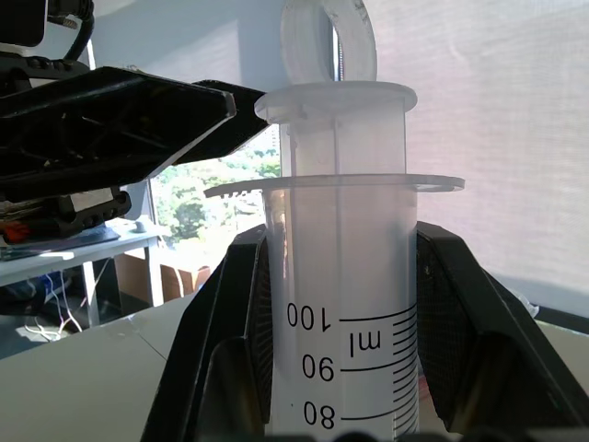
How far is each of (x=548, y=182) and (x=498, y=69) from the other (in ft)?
0.666

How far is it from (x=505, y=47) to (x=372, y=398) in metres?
0.680

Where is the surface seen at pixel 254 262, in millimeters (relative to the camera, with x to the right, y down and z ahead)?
(-8, 9, 79)

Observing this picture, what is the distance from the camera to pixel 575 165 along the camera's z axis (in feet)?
1.798

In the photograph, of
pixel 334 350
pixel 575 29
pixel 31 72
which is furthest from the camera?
pixel 575 29

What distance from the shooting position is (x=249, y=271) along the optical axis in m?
0.076

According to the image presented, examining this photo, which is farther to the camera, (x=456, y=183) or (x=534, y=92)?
(x=534, y=92)

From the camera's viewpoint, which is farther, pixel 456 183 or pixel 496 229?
pixel 496 229

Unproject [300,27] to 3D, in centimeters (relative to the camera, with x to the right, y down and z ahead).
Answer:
(0.2, -4.3, 7.9)

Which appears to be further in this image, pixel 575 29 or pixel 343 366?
pixel 575 29

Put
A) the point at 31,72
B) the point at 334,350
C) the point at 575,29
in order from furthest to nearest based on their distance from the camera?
the point at 575,29, the point at 31,72, the point at 334,350

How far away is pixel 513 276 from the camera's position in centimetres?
63.5

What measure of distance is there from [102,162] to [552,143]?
668 mm

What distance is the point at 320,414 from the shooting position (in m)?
0.080

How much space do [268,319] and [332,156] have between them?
40mm

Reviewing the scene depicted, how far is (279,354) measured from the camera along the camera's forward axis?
8.4 cm

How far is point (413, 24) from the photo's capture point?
0.664 metres

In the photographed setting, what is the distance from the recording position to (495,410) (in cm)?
6.0

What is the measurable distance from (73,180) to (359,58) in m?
0.078

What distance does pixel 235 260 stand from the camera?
8.0cm

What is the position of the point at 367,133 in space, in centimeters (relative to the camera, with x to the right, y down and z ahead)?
(1.7, -1.9, 8.0)

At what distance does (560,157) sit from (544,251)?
6.10 inches

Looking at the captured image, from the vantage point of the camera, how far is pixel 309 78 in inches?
3.24
